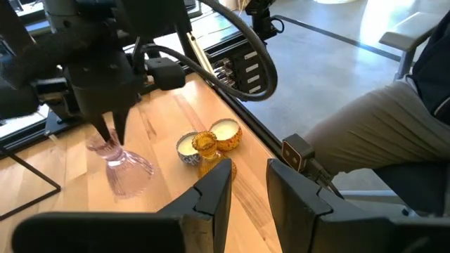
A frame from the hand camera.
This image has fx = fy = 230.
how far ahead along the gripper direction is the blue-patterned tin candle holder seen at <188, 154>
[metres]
0.282 m
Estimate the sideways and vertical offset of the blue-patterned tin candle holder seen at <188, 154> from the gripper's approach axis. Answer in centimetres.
8.3 cm left; 13.2 cm down
